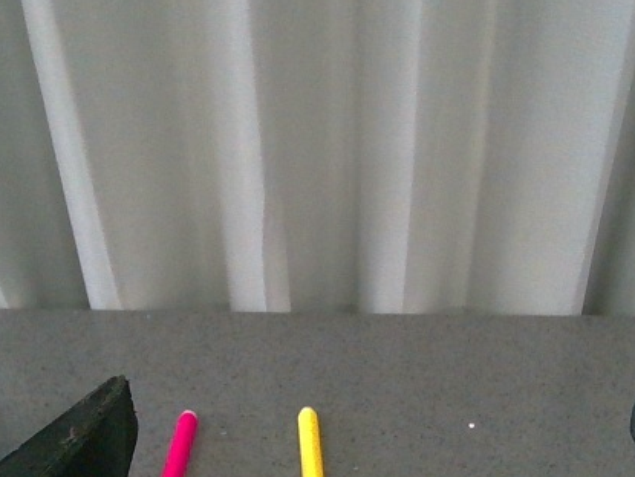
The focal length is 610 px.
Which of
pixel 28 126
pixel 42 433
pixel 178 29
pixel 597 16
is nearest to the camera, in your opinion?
pixel 42 433

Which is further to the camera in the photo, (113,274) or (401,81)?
(113,274)

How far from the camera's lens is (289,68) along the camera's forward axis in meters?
0.550

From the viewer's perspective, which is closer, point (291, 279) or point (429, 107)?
point (429, 107)

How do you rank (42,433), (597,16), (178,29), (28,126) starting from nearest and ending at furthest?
(42,433), (597,16), (178,29), (28,126)

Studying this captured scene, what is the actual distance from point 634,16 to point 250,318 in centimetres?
44.5

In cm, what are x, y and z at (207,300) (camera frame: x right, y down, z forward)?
(-12.6, 7.1, 69.7)

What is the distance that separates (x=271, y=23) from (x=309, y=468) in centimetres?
36.1

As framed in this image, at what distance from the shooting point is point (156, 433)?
0.491 metres

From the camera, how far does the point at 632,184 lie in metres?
0.597

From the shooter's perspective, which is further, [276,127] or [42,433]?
[276,127]

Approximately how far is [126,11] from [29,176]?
0.217 metres

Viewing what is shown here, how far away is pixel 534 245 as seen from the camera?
0.613m

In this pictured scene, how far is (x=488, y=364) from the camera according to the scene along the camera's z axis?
56.4 centimetres

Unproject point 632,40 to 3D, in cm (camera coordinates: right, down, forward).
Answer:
(25.8, -16.2, 49.9)

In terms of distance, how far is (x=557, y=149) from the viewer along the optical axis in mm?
561

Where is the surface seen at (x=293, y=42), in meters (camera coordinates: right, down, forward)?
(-0.021, -0.172, 0.540)

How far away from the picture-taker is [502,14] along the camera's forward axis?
0.529m

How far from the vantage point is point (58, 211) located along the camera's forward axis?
2.159 feet

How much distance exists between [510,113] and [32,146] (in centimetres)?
47.2

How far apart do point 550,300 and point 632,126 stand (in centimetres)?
19.0

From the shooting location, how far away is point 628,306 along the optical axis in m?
0.650

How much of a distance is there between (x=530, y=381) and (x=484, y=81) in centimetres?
27.5
